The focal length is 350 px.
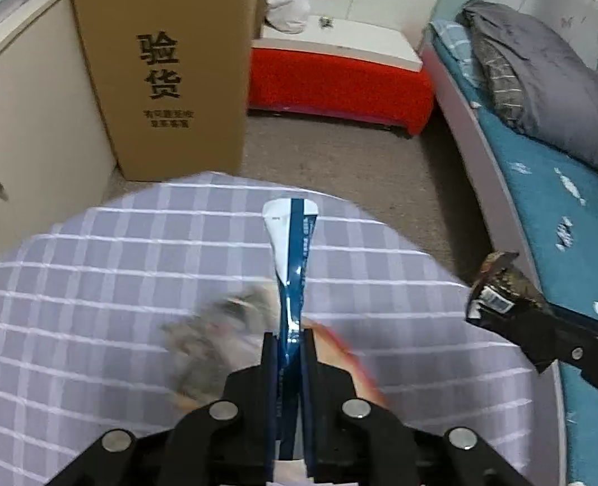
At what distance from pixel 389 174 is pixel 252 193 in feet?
3.718

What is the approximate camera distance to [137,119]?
91.7cm

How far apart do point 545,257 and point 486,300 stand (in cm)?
83.1

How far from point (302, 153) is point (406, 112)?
49.0 cm

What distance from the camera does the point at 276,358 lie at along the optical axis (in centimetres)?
10.4

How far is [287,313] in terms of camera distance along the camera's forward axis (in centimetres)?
11.1

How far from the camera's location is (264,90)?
124.3cm

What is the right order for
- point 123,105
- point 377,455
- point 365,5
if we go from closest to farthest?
1. point 377,455
2. point 123,105
3. point 365,5

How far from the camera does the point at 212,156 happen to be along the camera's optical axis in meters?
1.091

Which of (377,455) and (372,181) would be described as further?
(372,181)

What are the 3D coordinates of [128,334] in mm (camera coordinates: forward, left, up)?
(255, 142, -76)

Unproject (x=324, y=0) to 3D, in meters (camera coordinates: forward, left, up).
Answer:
(1.219, -0.122, 1.051)

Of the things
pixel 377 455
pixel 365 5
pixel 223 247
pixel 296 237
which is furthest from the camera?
pixel 365 5

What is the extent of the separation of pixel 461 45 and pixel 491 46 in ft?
0.644

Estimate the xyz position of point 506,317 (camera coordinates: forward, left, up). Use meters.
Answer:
(0.143, -0.101, -0.035)

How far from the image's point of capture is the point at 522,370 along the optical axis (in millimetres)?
288

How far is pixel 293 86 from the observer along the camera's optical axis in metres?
1.238

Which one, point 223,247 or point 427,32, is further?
point 427,32

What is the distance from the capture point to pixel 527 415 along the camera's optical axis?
264 mm

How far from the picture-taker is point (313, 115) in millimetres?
1470

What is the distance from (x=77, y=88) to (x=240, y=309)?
885 millimetres

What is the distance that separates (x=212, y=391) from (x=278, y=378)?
14.7 centimetres

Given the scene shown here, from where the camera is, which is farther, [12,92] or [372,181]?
[372,181]
